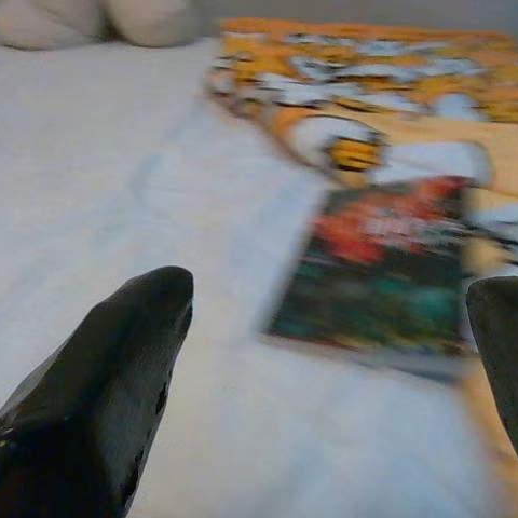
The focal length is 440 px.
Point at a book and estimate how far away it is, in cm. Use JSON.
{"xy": [371, 294], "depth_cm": 31.8}
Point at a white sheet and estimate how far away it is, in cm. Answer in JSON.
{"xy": [93, 173], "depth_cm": 50.2}
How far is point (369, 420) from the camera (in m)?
0.261
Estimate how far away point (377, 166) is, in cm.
44.8
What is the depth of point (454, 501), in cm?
23.8
